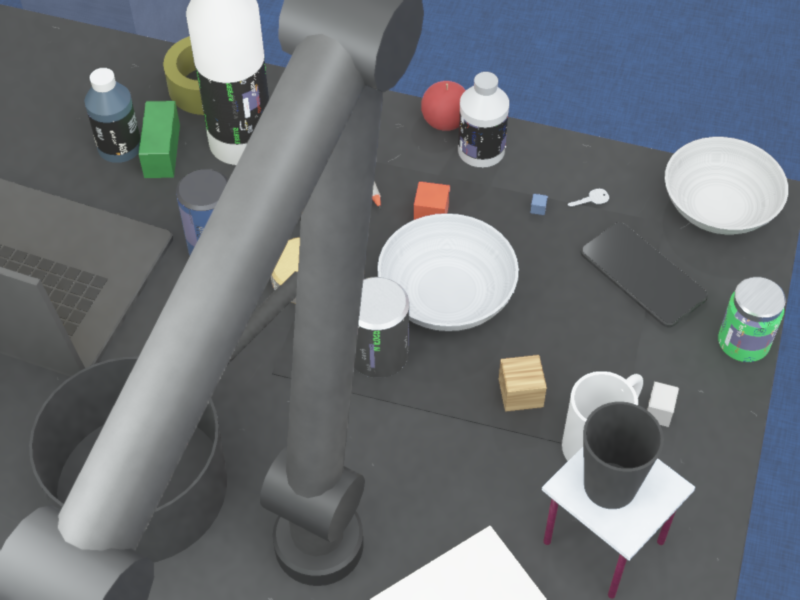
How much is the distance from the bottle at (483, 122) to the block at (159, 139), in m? 0.43 metres
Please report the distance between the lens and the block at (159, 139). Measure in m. 1.76 metres
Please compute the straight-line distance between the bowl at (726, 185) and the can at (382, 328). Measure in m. 0.55 metres
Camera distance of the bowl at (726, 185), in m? 1.77 metres
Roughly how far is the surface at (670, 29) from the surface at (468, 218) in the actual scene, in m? 1.62 metres
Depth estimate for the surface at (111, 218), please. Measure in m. 1.73 metres
